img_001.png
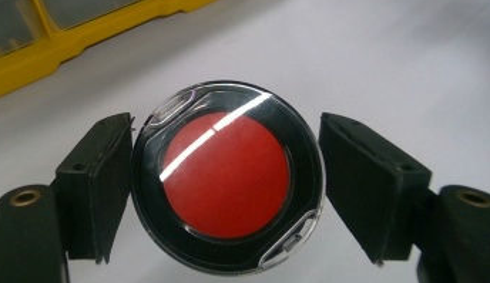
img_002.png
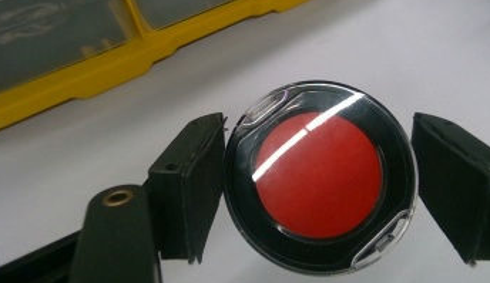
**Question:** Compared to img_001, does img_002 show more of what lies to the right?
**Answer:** No

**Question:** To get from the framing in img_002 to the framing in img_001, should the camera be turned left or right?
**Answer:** Right

